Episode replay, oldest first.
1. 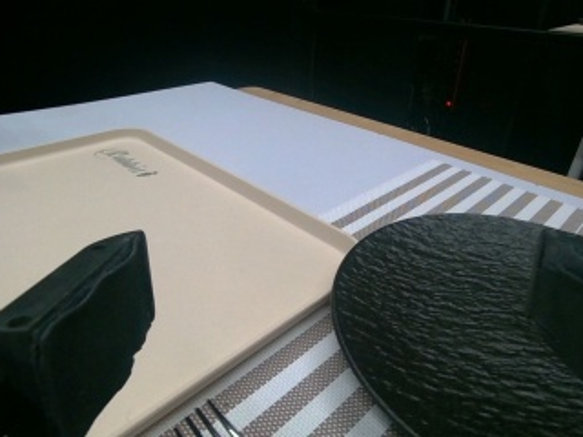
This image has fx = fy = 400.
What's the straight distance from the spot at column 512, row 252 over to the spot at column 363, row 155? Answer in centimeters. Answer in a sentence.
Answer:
In the real scene, the spot at column 512, row 252 and the spot at column 363, row 155 are separated by 22.4 cm, point to point.
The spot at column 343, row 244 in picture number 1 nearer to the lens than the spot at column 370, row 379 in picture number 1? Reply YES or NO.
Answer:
NO.
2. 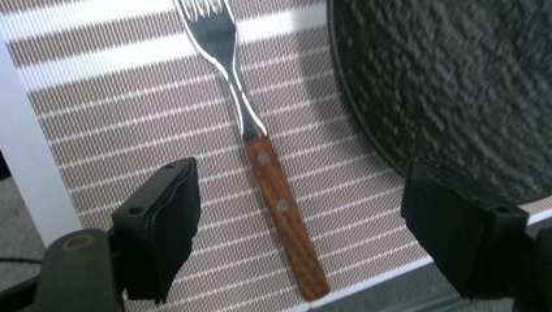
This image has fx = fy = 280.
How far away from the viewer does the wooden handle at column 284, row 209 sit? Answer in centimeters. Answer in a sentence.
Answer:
The wooden handle at column 284, row 209 has a depth from the camera of 15.6 cm.
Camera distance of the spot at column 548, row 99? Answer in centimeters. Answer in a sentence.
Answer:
Looking through the camera, the spot at column 548, row 99 is about 16.9 cm away.
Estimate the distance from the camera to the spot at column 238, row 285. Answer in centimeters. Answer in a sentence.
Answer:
The spot at column 238, row 285 is at a depth of 16.6 cm.
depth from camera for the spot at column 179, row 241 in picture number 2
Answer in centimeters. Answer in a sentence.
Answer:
The spot at column 179, row 241 in picture number 2 sits 7.9 cm from the camera.
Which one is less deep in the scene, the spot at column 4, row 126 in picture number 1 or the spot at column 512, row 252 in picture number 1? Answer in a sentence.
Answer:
From the camera's viewpoint, the closer of the spot at column 4, row 126 in picture number 1 and the spot at column 512, row 252 in picture number 1 is the spot at column 512, row 252 in picture number 1.
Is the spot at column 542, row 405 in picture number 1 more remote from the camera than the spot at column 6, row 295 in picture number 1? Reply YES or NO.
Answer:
NO.
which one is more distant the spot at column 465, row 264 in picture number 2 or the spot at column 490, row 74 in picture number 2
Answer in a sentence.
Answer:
Ranking the spot at column 465, row 264 in picture number 2 and the spot at column 490, row 74 in picture number 2 by depth, the farther comes out as the spot at column 490, row 74 in picture number 2.
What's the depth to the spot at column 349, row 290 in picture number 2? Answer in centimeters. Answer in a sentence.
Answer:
The camera sees the spot at column 349, row 290 in picture number 2 at a depth of 18.0 cm.
